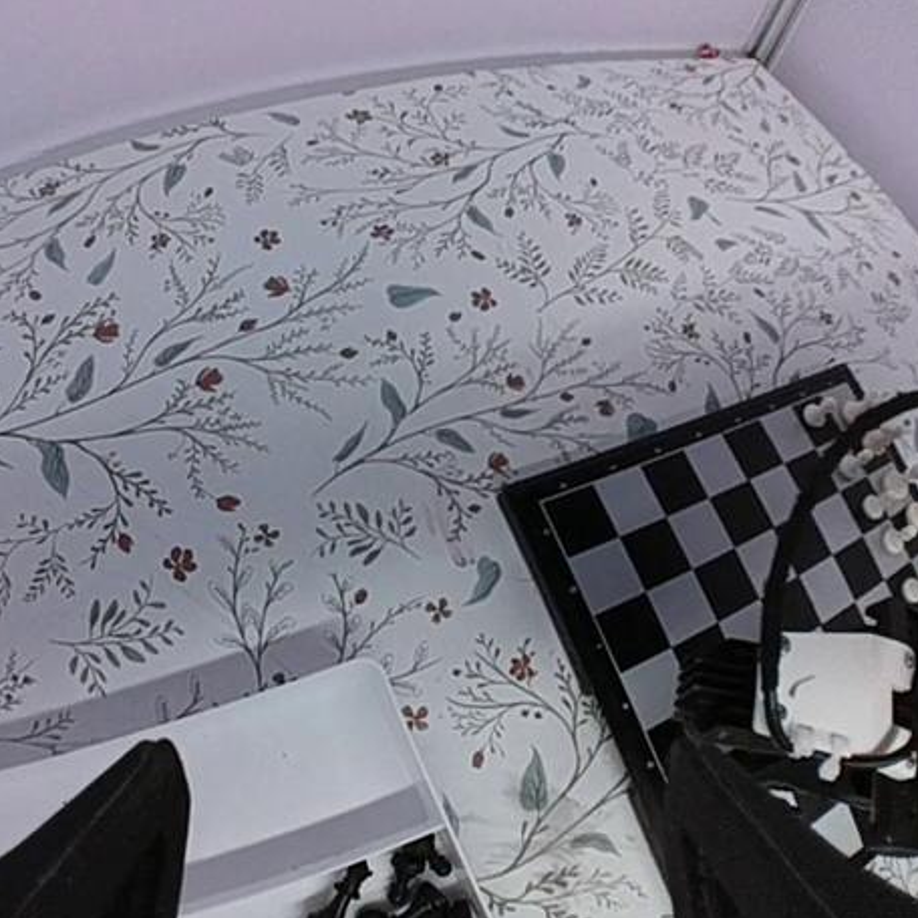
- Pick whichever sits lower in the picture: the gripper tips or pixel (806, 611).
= The gripper tips
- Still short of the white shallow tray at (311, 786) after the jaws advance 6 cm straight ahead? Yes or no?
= Yes
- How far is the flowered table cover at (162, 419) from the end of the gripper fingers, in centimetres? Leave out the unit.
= 30.1
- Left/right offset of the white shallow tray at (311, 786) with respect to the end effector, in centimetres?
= left 5.2
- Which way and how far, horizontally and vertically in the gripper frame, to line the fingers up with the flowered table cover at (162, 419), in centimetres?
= left 14.2; down 5.7
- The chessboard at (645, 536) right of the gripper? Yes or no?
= Yes
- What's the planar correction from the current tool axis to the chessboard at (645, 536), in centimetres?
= right 11.4; down 10.7
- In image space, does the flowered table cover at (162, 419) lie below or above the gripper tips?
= Above
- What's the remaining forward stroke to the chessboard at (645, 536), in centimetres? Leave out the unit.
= 22.4
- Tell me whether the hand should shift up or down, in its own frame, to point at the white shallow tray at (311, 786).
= down
